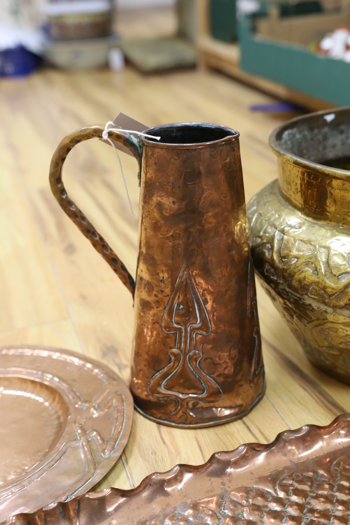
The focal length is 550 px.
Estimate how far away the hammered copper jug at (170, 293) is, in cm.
53.8
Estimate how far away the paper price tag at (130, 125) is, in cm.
53.9
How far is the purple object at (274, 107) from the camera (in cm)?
177.2
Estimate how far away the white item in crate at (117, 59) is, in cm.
260.9
